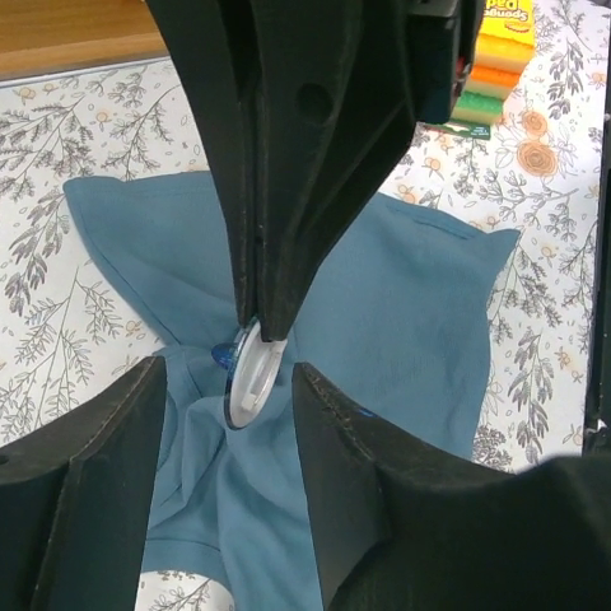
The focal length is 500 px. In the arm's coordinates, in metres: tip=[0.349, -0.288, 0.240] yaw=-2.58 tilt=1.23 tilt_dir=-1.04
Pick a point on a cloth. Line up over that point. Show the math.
Cloth: at (392, 321)
Where the gripper would land: (224, 376)
Offset right in the picture ≈ 0.150 m
Offset up in the picture ≈ 0.094 m
Picture right, in the arm's axes = (cos(yaw), sin(yaw)) = (cos(-2.58), sin(-2.58)) = (-0.846, -0.533)
Picture up, in the arm's axes = (-sin(yaw), cos(yaw)) = (0.533, -0.846)
Move = offset right × picture right + offset up × picture up = 0.150 × (-0.846, -0.533) + 0.094 × (0.533, -0.846) = (-0.077, -0.159) m
Target = tip + move = (0.349, -0.288) + (-0.077, -0.159) = (0.272, -0.447) m
Distance to move = √((-0.077)² + (-0.159)²) = 0.177 m
Lined up to begin with (within 0.02 m)? 0.177 ≥ 0.02, so no
